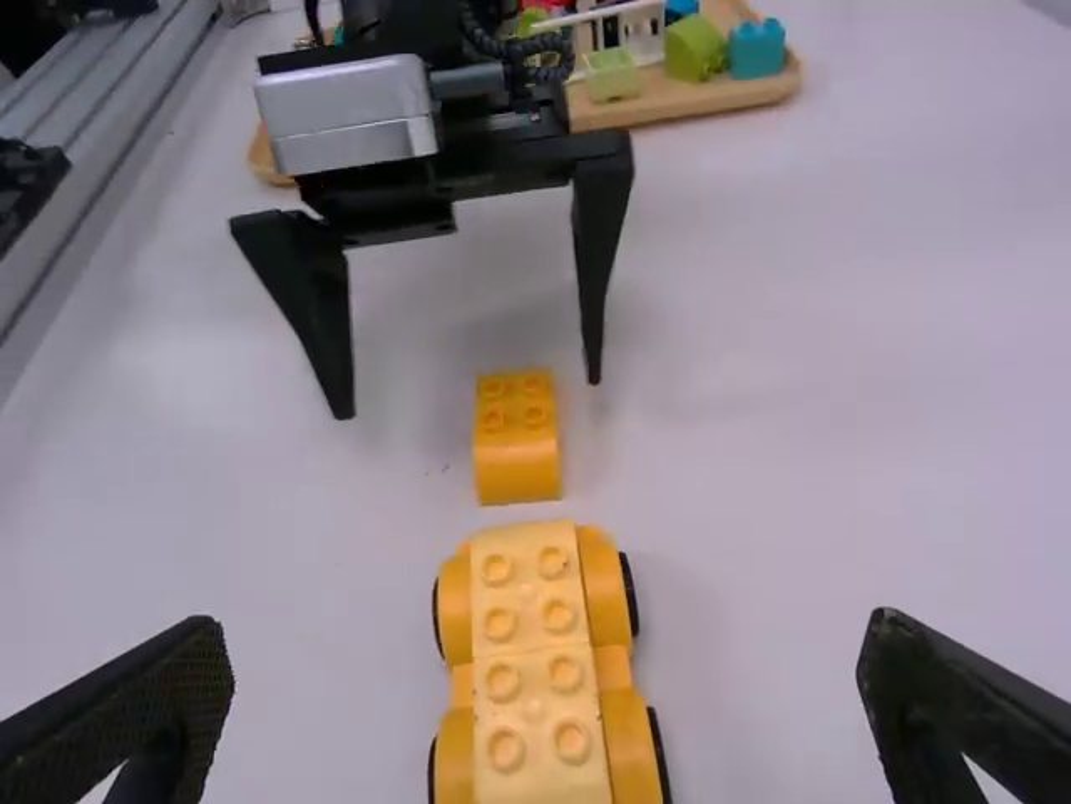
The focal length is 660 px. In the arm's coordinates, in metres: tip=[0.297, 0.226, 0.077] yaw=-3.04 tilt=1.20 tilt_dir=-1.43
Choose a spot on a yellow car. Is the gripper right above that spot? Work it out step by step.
Yellow car: pixel (548, 724)
Where the gripper would land: (580, 779)
Gap right in the image ~ -0.008 m
Gap up in the image ~ 0.012 m
Image right, in the arm's axes = (cos(yaw), sin(yaw)) = (cos(-3.04), sin(-3.04)) = (-0.995, -0.101)
Image up, in the arm's axes = (-sin(yaw), cos(yaw)) = (0.101, -0.995)
Move = gap right * image right + gap up * image up = -0.008 * (-0.995, -0.101) + 0.012 * (0.101, -0.995) = (0.009, -0.011) m
Target = tip + move = (0.297, 0.226) + (0.009, -0.011) = (0.306, 0.215) m
Distance to move = sqrt(0.009**2 + (-0.011)**2) = 0.014 m
Lined up (within 0.02 m)? 0.014 < 0.02, so yes
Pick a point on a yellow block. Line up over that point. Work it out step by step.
Yellow block: pixel (514, 436)
Where the gripper would land: (580, 779)
Gap right in the image ~ -0.021 m
Gap up in the image ~ 0.119 m
Image right, in the arm's axes = (cos(yaw), sin(yaw)) = (cos(-3.04), sin(-3.04)) = (-0.995, -0.101)
Image up, in the arm's axes = (-sin(yaw), cos(yaw)) = (0.101, -0.995)
Move = gap right * image right + gap up * image up = -0.021 * (-0.995, -0.101) + 0.119 * (0.101, -0.995) = (0.033, -0.116) m
Target = tip + move = (0.297, 0.226) + (0.033, -0.116) = (0.330, 0.110) m
Distance to move = sqrt(0.033**2 + (-0.116)**2) = 0.121 m
Already lined up (within 0.02 m)? 0.121 >= 0.02, so no
